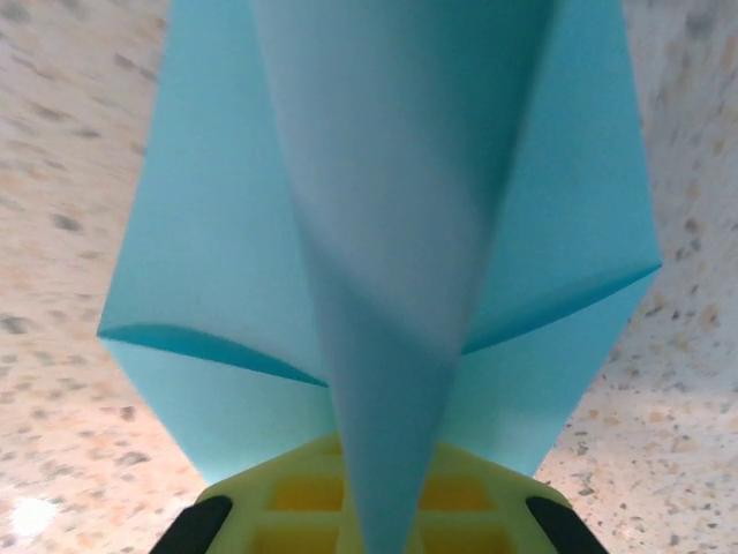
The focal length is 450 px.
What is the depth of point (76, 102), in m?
0.078
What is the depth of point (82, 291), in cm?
8.9
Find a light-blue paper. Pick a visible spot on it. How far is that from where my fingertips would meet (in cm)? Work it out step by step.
Where the fingertips would meet: at (377, 449), depth ≈ 9.3 cm
Light-blue paper: at (388, 187), depth ≈ 8.0 cm
Ahead = object depth - fingertip depth = 8.0 - 9.3 = -1.3 cm
Right of the fingertips ≈ 0.2 cm
Down from the fingertips ≈ -5.1 cm
Total distance = √(ahead² + right² + down²) = √((-1.3)² + 0.2² + (-5.1)²) = 5.3 cm
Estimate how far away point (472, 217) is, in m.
0.082
